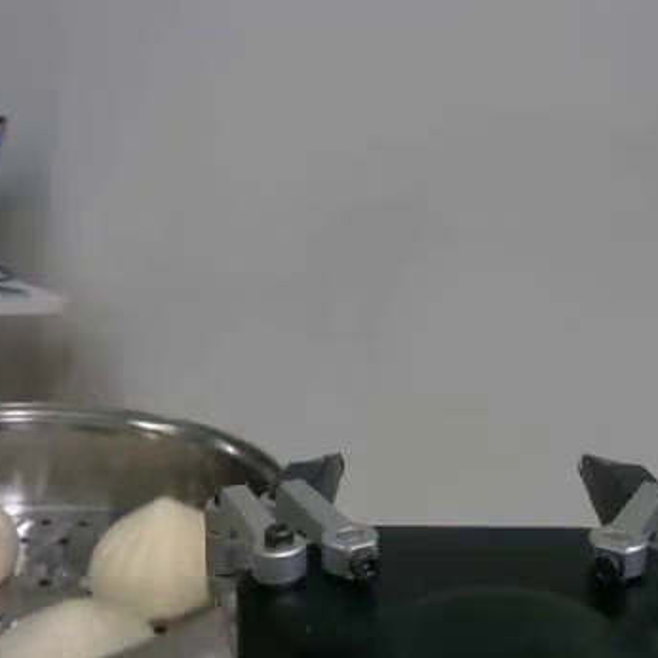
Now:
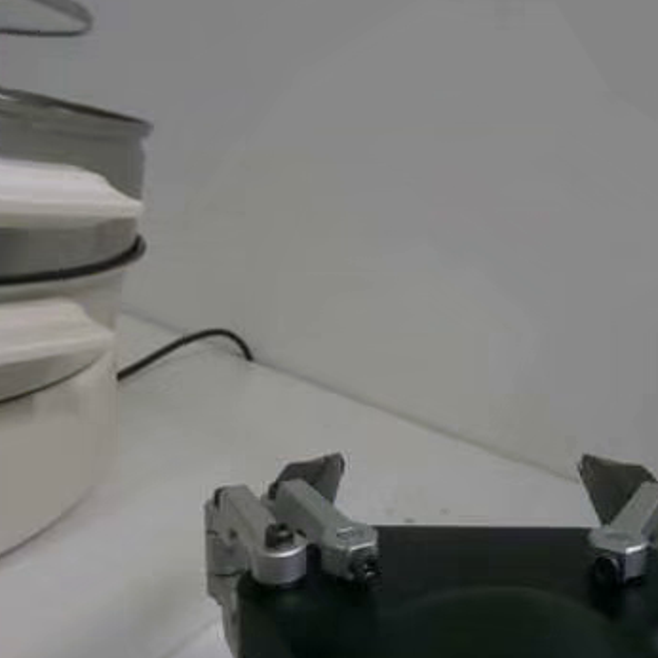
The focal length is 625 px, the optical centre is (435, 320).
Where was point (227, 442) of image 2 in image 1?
out of view
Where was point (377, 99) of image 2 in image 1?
[546, 376]
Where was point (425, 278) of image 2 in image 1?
hidden
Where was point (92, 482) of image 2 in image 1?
out of view
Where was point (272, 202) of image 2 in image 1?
[434, 471]
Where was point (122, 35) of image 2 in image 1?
[294, 290]
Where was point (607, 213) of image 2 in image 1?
out of view
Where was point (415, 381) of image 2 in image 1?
out of view
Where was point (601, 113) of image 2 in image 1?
out of view
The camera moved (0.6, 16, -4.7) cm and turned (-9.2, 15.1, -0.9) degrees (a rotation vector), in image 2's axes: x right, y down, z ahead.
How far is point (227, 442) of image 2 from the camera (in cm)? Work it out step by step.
Match in image 1: out of view, so can't triangulate
Depth ≈ 47.2 cm
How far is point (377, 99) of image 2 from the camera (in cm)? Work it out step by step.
Match in image 1: (546, 376)
Lens distortion: small
Without the rotation = (546, 376) rotated by (9.2, -15.1, 0.9) degrees = (380, 275)
Disparity in y = 275 − 99 = 176 px
Pixels from centre = 275 − 320 = -45 px
Depth = (focal length × move down − pixels from centre × move ahead) ÷ disparity = (625 × 16 − (-45) × (-4.7)) ÷ 176 = (10000 − 211.5) ÷ 176 = 9788.5 ÷ 176 = 55.6 cm
